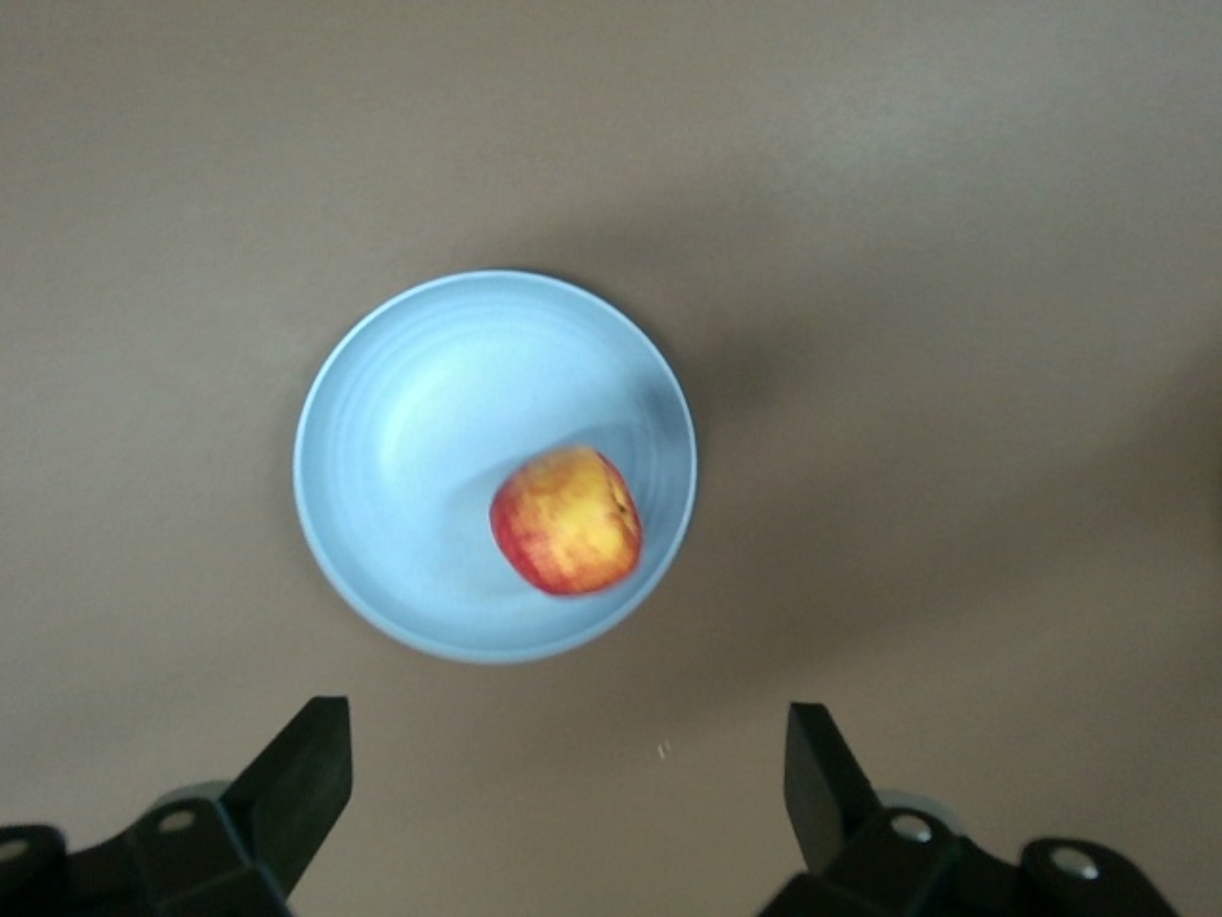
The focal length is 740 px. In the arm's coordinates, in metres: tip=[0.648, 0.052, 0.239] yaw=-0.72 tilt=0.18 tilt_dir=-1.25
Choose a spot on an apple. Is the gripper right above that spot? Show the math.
Apple: pixel (564, 522)
Where the gripper would land: (534, 535)
Offset right in the picture: about 0.013 m
Offset up in the picture: about 0.006 m
Picture right, in the arm's axes = (cos(yaw), sin(yaw)) = (cos(-0.72), sin(-0.72)) = (0.752, -0.659)
Picture up, in the arm's axes = (-sin(yaw), cos(yaw)) = (0.659, 0.752)
Move = offset right * picture right + offset up * picture up = 0.013 * (0.752, -0.659) + 0.006 * (0.659, 0.752) = (0.014, -0.004) m
New position = tip + move = (0.648, 0.052) + (0.014, -0.004) = (0.662, 0.048) m
Distance to move = sqrt(0.014^2 + (-0.004)^2) = 0.015 m
Lined up (within 0.02 m)? 0.015 < 0.02, so yes
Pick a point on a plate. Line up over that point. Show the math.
Plate: pixel (384, 459)
Where the gripper would land: (534, 535)
Offset right in the picture: about -0.073 m
Offset up in the picture: about 0.029 m
Picture right, in the arm's axes = (cos(yaw), sin(yaw)) = (cos(-0.72), sin(-0.72)) = (0.752, -0.659)
Picture up, in the arm's axes = (-sin(yaw), cos(yaw)) = (0.659, 0.752)
Move = offset right * picture right + offset up * picture up = -0.073 * (0.752, -0.659) + 0.029 * (0.659, 0.752) = (-0.036, 0.070) m
New position = tip + move = (0.648, 0.052) + (-0.036, 0.070) = (0.612, 0.122) m
Distance to move = sqrt((-0.036)^2 + 0.070^2) = 0.079 m
Lined up before moving (within 0.02 m)? 0.079 >= 0.02, so no
